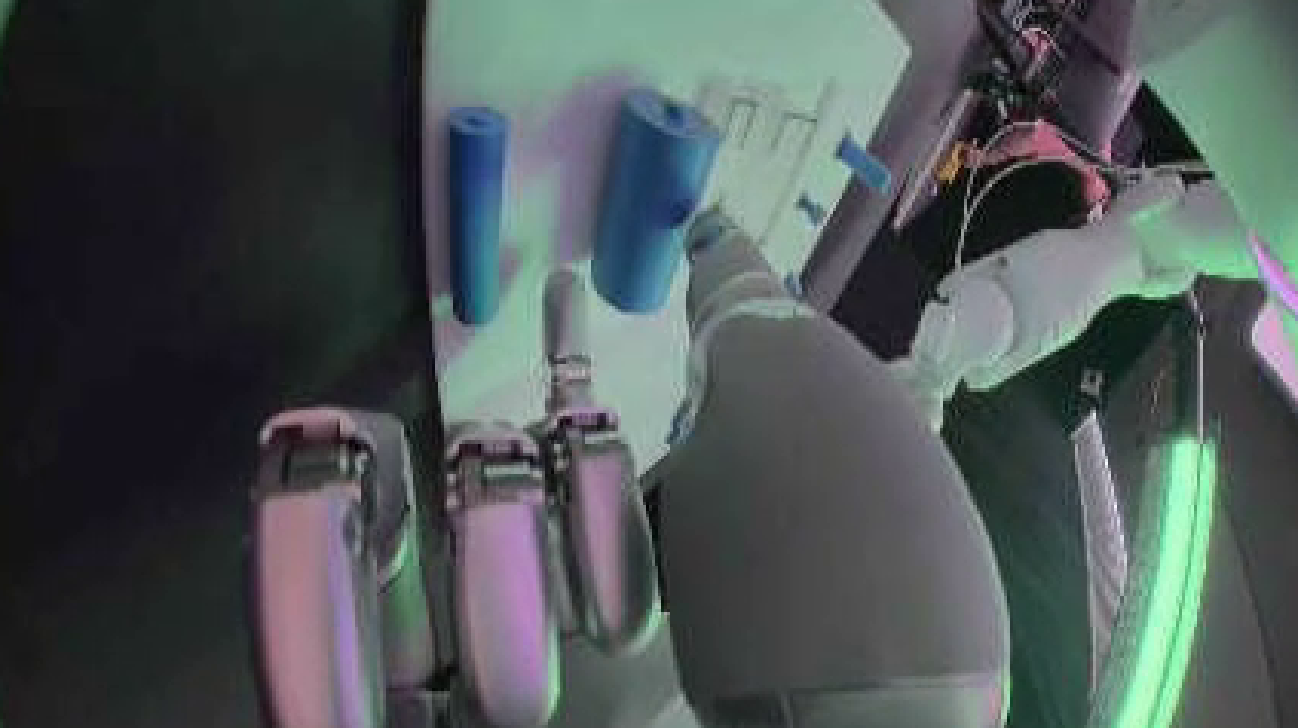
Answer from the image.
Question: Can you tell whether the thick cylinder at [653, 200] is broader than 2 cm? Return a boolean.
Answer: True

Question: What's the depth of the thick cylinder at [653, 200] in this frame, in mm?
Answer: 125

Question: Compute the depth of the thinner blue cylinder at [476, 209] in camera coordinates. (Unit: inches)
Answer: 3.9

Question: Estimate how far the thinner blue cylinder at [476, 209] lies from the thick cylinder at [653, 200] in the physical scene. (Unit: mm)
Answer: 54

